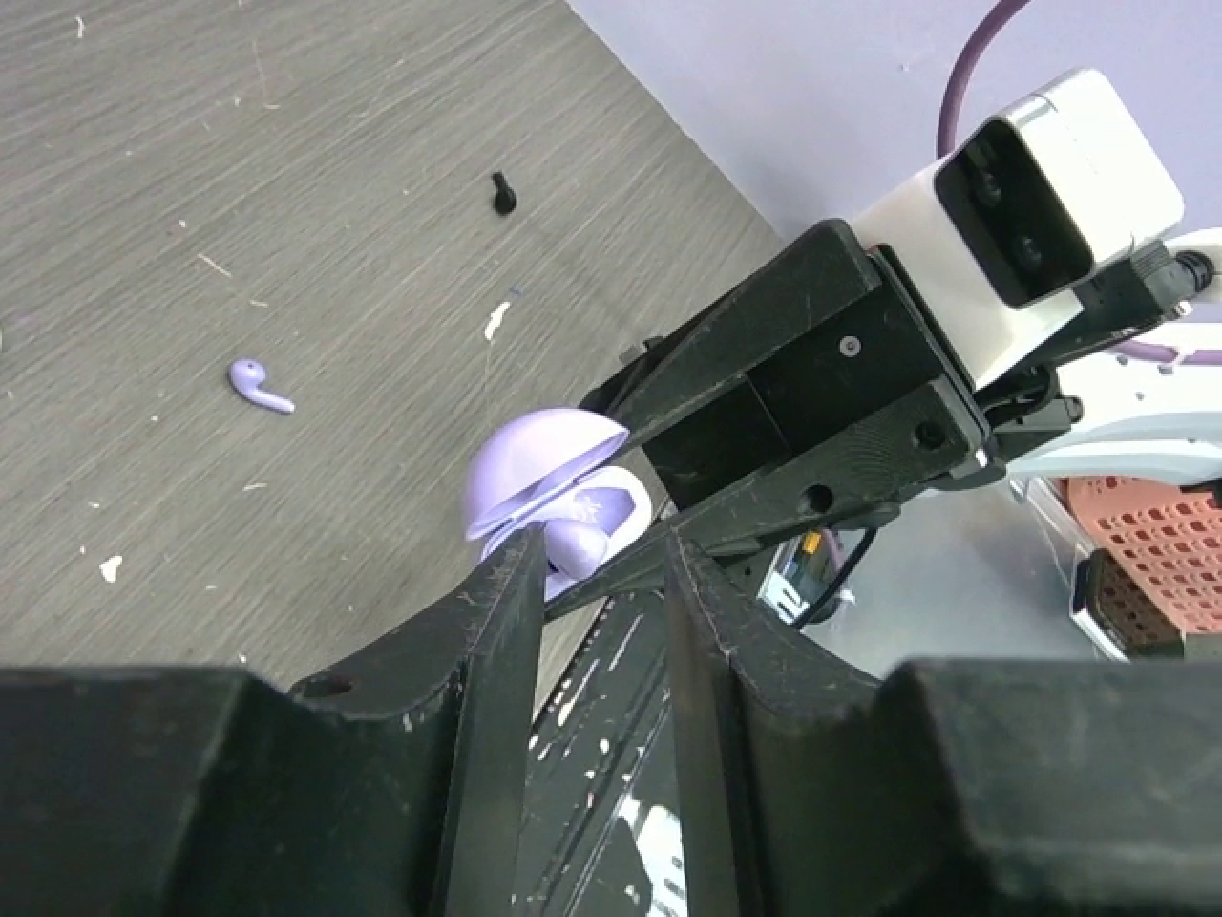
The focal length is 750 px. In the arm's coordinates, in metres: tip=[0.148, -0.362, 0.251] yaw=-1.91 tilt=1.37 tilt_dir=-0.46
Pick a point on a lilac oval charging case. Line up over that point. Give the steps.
Lilac oval charging case: pixel (537, 472)
Spot straight below the gripper: (322, 695)
Offset right in the picture ≈ -0.007 m, after correcting for the viewing angle (in raw pixels, the point is right of the landing spot)
Offset up in the picture ≈ 0.021 m
Picture right, in the arm's axes = (cos(yaw), sin(yaw)) = (cos(-1.91), sin(-1.91)) = (-0.333, -0.943)
Picture up, in the arm's axes = (-sin(yaw), cos(yaw)) = (0.943, -0.333)
Move = offset right × picture right + offset up × picture up = -0.007 × (-0.333, -0.943) + 0.021 × (0.943, -0.333) = (0.022, 0.000) m
New position = tip + move = (0.148, -0.362) + (0.022, 0.000) = (0.170, -0.362) m
Distance to move = √(0.022² + 0.000²) = 0.022 m
Lined up to begin with (within 0.02 m)? 0.022 ≥ 0.02, so no
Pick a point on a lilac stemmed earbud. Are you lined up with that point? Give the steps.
Lilac stemmed earbud: pixel (249, 373)
Spot straight below the gripper: (322, 695)
Offset right in the picture ≈ -0.061 m
Offset up in the picture ≈ 0.137 m
Picture right, in the arm's axes = (cos(yaw), sin(yaw)) = (cos(-1.91), sin(-1.91)) = (-0.333, -0.943)
Picture up, in the arm's axes = (-sin(yaw), cos(yaw)) = (0.943, -0.333)
Move = offset right × picture right + offset up × picture up = -0.061 × (-0.333, -0.943) + 0.137 × (0.943, -0.333) = (0.150, 0.012) m
New position = tip + move = (0.148, -0.362) + (0.150, 0.012) = (0.298, -0.350) m
Distance to move = √(0.150² + 0.012²) = 0.150 m
Lined up (within 0.02 m)? 0.150 ≥ 0.02, so no
